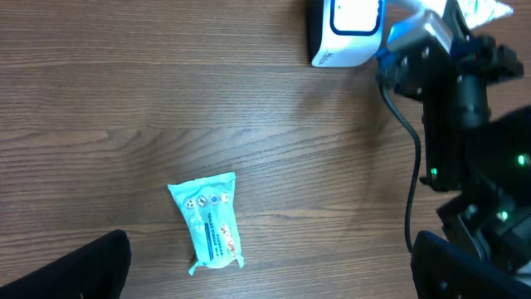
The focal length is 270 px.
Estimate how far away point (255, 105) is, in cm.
39.0
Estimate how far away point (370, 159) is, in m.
0.426
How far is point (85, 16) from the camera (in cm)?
34.7
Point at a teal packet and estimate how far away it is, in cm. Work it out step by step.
Pixel: (203, 195)
Edges: (201, 179), (219, 267)
Size in the image = sqrt((219 - 201)^2 + (267 - 179)^2) = 90 px
Physical size ≈ 11.7 cm
Depth = focal length * physical size / size in the image = 270 * 11.7 / 90 = 35.1 cm
